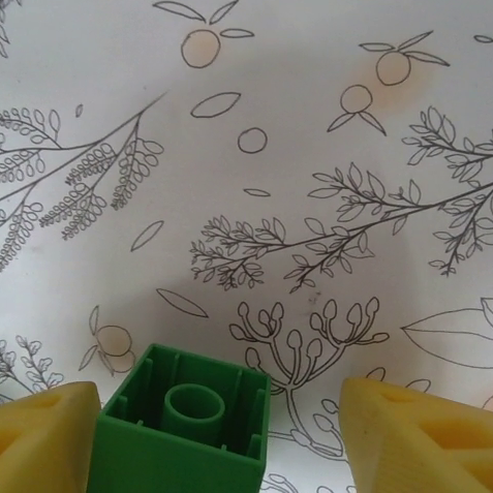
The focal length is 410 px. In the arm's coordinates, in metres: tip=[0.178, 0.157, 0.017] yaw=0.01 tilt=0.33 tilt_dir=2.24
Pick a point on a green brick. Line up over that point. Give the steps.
Green brick: pixel (182, 428)
Spot straight below the gripper: (221, 398)
Error right in the picture ≈ -0.004 m
Error up in the picture ≈ 0.003 m
Picture right, in the arm's axes = (cos(yaw), sin(yaw)) = (cos(0.01), sin(0.01)) = (1.000, 0.010)
Picture up, in the arm's axes = (-sin(yaw), cos(yaw)) = (-0.010, 1.000)
Move = error right · picture right + error up · picture up = -0.004 · (1.000, 0.010) + 0.003 · (-0.010, 1.000) = (-0.004, 0.003) m
New position = tip + move = (0.178, 0.157) + (-0.004, 0.003) = (0.174, 0.160) m
Distance to move = √((-0.004)² + 0.003²) = 0.005 m
Lined up to begin with (within 0.02 m)? 0.005 < 0.02, so yes
